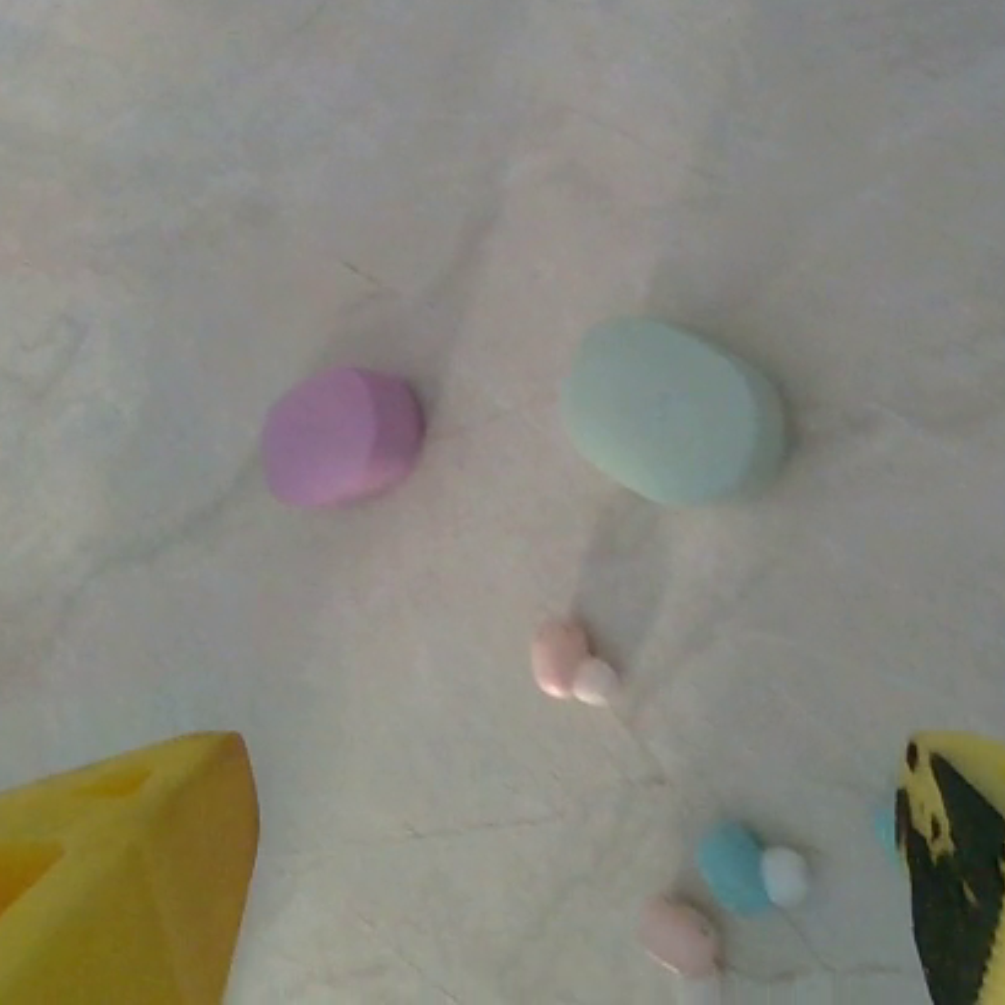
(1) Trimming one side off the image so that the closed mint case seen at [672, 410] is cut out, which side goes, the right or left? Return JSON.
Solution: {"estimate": "right"}
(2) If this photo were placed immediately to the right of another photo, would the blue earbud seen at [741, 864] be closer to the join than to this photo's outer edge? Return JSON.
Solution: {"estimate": "no"}
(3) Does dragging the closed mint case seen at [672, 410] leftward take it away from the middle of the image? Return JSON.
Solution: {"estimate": "no"}
